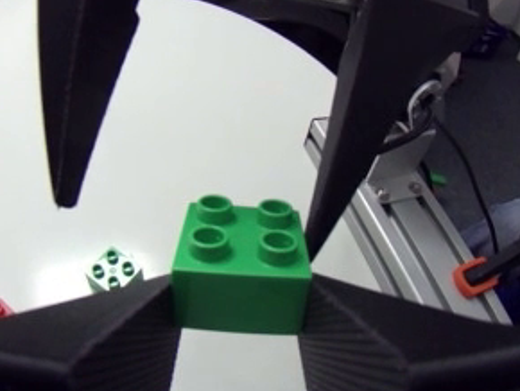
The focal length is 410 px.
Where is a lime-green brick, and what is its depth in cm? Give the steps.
Pixel: (241, 271)
Endpoints: (174, 260), (308, 269)
Apparent span = √((308 − 174)² + (269 − 260)²) = 134 px
Real span ≈ 3.2 cm
Distance = focal length × real span ÷ apparent span = 410 × 3.2 ÷ 134 = 9.8 cm
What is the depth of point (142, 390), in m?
0.070
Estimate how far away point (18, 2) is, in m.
0.631
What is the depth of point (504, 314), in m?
0.264
